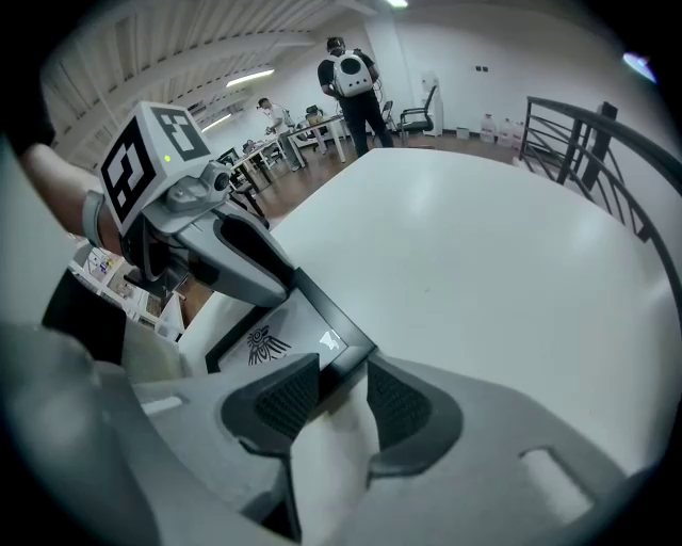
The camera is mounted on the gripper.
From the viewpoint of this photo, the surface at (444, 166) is 229 millimetres away.
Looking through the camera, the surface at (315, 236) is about 221 millimetres away.
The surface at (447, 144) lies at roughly 1771 millimetres from the camera.
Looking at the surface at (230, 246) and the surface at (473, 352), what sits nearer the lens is the surface at (473, 352).
